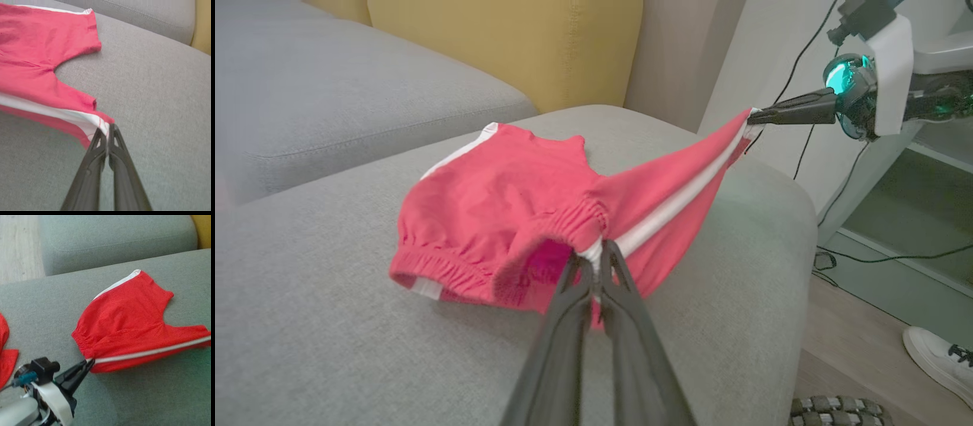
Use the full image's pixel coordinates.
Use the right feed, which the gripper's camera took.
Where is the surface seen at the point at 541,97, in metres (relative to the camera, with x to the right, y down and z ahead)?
(-0.138, -0.341, 0.763)

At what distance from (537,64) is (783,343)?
2.494 ft

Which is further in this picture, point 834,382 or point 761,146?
point 761,146

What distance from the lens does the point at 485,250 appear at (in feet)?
0.588

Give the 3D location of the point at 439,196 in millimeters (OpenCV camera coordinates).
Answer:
(-129, -25, 242)

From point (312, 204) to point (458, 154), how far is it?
0.148 metres

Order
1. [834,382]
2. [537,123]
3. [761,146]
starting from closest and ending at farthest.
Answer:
[537,123] < [834,382] < [761,146]

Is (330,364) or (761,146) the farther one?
(761,146)

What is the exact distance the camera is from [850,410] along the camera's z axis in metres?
0.360

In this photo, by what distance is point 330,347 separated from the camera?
16.7 cm

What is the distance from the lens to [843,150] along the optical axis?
0.867 meters

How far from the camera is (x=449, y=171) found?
289 mm

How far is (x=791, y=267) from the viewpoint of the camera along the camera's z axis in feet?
1.079

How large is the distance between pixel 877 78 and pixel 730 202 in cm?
19.5

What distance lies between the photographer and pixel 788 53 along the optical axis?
2.771 feet

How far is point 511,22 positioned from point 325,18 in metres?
1.030

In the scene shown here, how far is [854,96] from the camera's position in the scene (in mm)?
251
